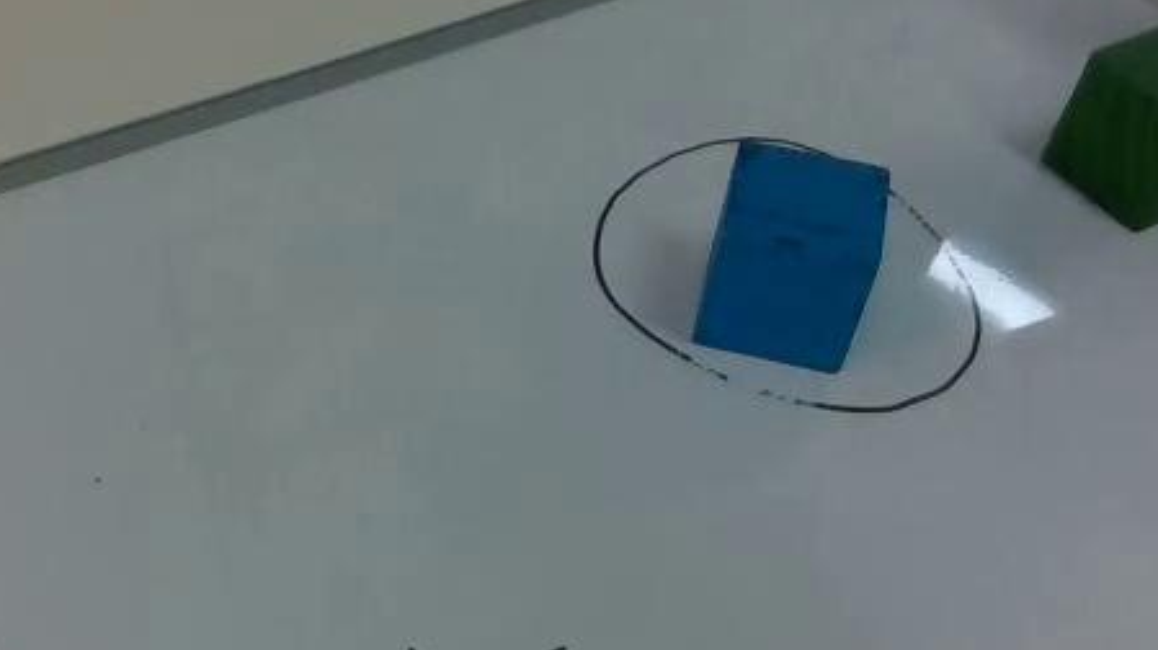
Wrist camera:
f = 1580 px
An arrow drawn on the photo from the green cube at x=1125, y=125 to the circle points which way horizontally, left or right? Left
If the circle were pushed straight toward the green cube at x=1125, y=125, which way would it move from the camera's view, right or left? Right
